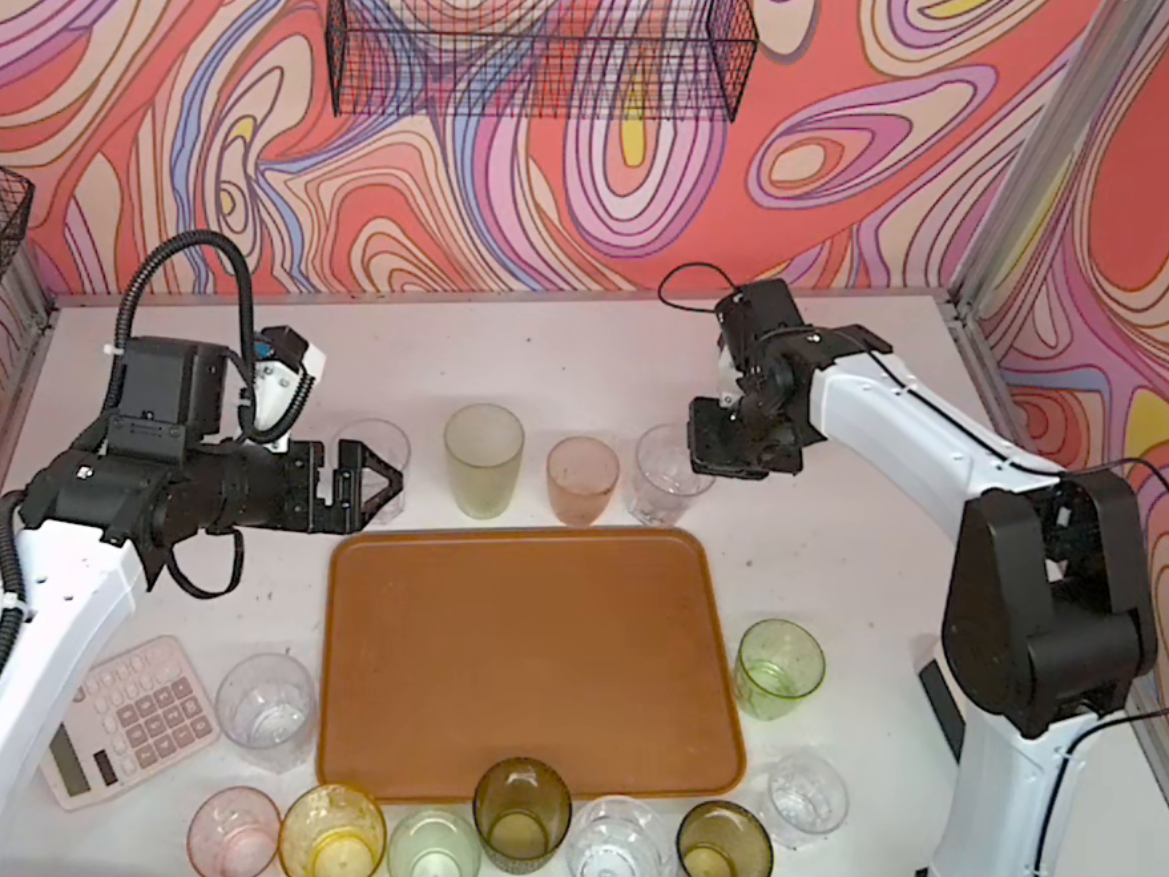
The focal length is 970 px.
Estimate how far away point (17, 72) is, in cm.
101.8
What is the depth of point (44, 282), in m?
1.242
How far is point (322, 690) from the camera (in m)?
0.898
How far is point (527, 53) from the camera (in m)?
1.025
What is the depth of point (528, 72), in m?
1.043
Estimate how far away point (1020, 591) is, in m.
0.525
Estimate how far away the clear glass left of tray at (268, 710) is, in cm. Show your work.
Opposite edges: (231, 747), (306, 672)
Real span ≈ 9.7 cm
Span in the image = sqrt((306 - 231)^2 + (747 - 672)^2) = 106 px
Distance = focal length * real span / span in the image = 970 * 9.7 / 106 = 88.8 cm
